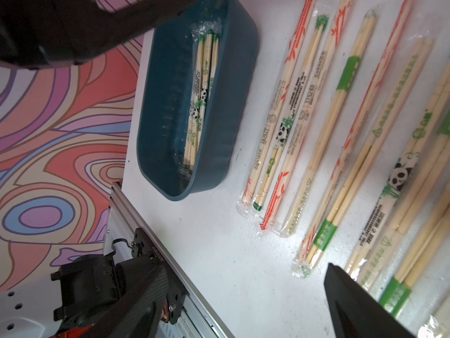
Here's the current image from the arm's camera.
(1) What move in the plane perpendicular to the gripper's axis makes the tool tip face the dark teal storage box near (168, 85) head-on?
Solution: left: 13.5 centimetres / up: 6.4 centimetres
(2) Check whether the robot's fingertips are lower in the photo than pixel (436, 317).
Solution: no
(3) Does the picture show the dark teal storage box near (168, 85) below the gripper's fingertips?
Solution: no
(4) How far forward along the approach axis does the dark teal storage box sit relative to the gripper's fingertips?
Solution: around 27.1 centimetres
